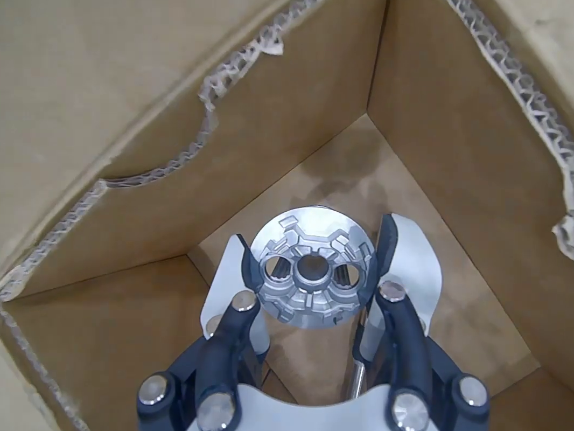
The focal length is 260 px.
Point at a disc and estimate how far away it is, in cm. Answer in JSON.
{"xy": [311, 273], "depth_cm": 11.6}
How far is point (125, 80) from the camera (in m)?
0.089
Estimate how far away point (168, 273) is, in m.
0.217
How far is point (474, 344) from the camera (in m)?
0.237
